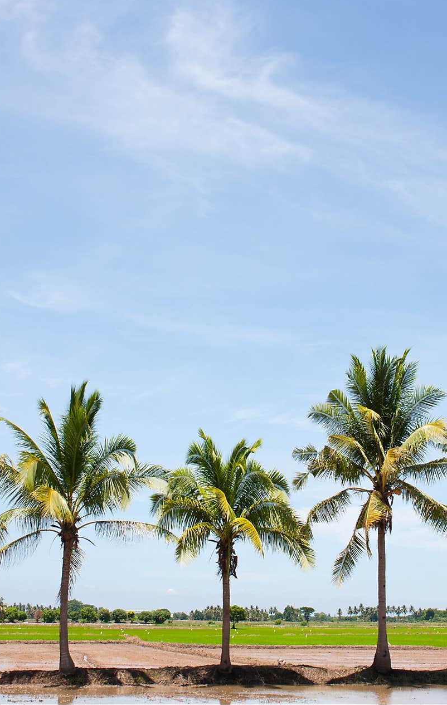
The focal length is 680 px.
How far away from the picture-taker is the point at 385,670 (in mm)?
21652

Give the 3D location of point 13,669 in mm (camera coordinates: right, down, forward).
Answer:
(-7655, 11569, 24567)

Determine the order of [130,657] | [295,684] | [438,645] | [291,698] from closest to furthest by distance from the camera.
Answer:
[291,698] → [295,684] → [130,657] → [438,645]

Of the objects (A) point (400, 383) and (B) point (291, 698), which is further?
(A) point (400, 383)

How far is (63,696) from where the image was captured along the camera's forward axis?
1779 centimetres

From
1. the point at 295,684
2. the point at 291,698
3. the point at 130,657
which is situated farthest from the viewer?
the point at 130,657

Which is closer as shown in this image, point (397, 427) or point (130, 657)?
point (397, 427)

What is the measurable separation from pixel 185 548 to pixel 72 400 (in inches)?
244

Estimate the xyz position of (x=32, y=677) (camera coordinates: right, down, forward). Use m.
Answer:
(-5.74, 9.81, 20.32)

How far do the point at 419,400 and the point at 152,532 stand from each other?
10.1 meters

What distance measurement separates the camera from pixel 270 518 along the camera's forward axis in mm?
22043

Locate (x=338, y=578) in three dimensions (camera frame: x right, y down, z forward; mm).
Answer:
(3854, 7583, 22541)

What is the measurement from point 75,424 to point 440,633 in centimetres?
5495

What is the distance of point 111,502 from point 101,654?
15778mm

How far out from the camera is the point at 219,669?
70.7ft

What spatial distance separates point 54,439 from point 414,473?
12001 mm

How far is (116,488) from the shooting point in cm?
2176

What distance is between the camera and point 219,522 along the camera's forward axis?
22.3m

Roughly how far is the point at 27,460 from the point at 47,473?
0.78 meters

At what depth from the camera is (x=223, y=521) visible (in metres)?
22.3

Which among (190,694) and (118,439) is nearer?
(190,694)

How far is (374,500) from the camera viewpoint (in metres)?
21.3

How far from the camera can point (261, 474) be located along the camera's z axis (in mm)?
21713
